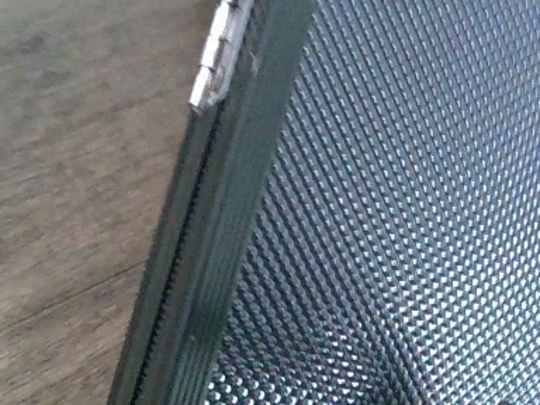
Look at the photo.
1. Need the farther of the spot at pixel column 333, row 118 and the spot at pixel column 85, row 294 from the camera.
the spot at pixel column 85, row 294
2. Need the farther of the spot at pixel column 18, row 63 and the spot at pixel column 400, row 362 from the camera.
the spot at pixel column 18, row 63
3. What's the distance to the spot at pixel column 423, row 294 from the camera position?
10.2cm
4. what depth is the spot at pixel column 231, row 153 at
9.2cm
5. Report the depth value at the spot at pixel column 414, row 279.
10.2cm
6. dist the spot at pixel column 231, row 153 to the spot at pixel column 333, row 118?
2.0cm
